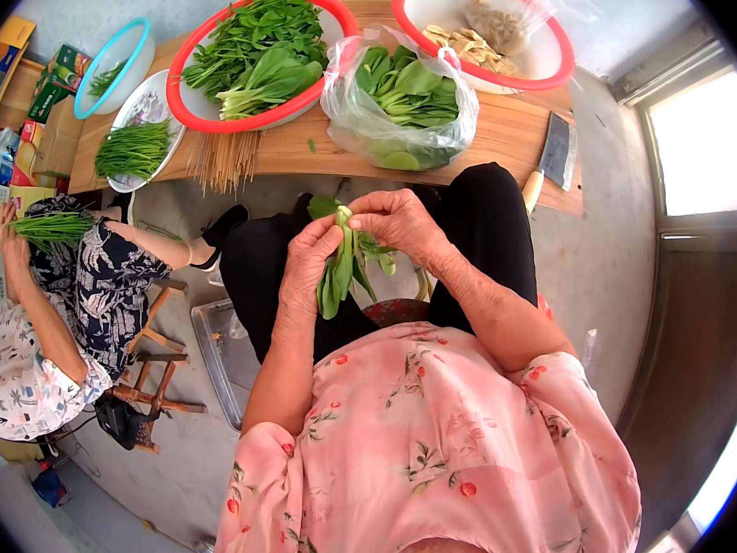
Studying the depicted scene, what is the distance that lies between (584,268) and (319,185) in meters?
0.87

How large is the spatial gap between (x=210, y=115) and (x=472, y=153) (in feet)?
1.64

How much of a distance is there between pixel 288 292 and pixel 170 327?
82.3 cm

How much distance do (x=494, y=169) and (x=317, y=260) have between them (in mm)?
259

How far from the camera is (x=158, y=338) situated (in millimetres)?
783

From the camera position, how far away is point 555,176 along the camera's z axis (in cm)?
43.6

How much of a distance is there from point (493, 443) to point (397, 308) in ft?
1.13

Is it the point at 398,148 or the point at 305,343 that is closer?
the point at 305,343

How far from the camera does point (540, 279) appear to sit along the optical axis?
2.553 feet

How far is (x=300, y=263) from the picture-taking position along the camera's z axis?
32.8 centimetres

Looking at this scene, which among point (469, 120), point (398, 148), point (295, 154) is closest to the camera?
point (469, 120)

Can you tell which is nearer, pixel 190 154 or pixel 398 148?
pixel 398 148

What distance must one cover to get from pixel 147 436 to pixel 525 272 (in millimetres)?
1009

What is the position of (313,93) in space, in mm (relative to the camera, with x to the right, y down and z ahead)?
(-81, -278, 358)

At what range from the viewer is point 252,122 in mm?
362

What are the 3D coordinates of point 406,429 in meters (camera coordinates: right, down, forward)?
(0.037, 0.144, 0.237)

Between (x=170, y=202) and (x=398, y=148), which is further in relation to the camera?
(x=170, y=202)

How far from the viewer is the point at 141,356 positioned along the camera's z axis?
0.83 m

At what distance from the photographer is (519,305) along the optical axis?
0.930 feet

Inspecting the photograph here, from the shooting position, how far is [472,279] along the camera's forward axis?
0.29 m

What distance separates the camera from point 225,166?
474mm

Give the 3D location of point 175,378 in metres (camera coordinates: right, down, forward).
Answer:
(-0.721, 0.387, 0.833)

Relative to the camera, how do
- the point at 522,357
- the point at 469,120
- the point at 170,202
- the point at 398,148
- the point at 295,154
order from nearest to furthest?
the point at 522,357
the point at 469,120
the point at 398,148
the point at 295,154
the point at 170,202
